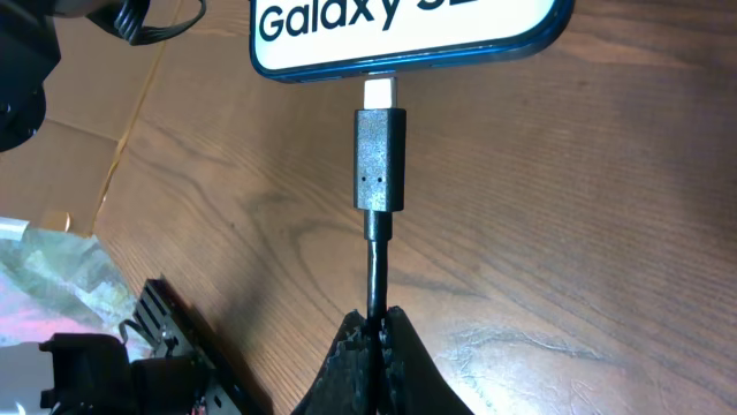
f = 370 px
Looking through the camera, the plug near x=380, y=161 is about 88 millimeters away.
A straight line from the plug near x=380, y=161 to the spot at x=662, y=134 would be 222 millimeters long.
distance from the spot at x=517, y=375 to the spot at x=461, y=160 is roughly 158 millimeters
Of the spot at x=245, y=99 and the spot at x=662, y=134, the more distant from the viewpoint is the spot at x=245, y=99.
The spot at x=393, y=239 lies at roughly 320 millimeters from the camera.
